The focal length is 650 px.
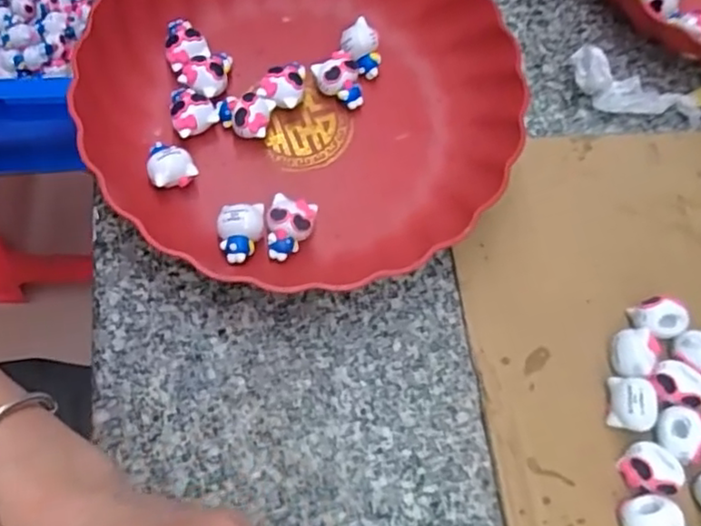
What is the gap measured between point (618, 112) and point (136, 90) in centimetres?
29.9

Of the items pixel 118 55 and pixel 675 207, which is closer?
pixel 118 55

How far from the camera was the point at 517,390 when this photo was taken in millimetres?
355

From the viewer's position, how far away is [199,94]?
37.7cm

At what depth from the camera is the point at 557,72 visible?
1.440ft

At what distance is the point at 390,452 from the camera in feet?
1.12

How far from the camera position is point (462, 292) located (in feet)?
1.22

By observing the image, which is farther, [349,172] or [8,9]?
[8,9]

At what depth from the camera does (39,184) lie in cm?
115.8

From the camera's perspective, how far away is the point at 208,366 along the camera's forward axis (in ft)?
1.12

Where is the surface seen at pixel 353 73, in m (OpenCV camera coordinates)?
(0.001, -0.116, 0.395)

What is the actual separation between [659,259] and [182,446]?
28.7cm

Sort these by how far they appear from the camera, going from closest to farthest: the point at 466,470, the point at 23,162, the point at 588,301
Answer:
the point at 466,470, the point at 588,301, the point at 23,162

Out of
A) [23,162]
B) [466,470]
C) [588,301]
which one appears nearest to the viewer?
[466,470]

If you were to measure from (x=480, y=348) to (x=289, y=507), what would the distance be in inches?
5.09

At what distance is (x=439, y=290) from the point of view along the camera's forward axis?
14.76 inches

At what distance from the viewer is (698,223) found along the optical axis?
0.41 m

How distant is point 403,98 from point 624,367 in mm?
199

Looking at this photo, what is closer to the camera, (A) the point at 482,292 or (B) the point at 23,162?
(A) the point at 482,292

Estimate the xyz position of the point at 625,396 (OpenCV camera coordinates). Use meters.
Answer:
(0.134, 0.065, 0.342)

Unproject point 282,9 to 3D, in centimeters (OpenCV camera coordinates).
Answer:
(-4.5, -16.6, 41.9)

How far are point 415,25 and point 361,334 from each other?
203mm

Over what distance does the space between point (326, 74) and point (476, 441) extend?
0.22 meters
